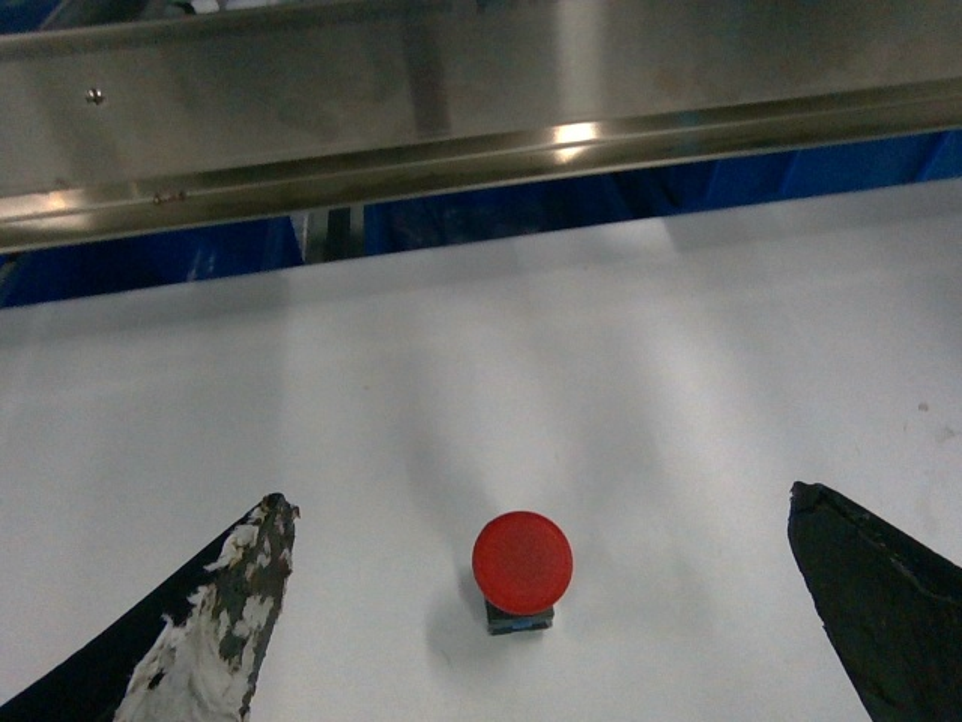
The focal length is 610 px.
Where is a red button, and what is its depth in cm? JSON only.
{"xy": [522, 560], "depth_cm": 22.7}
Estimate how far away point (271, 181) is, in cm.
33.0
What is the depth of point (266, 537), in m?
0.088
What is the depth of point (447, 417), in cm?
34.6
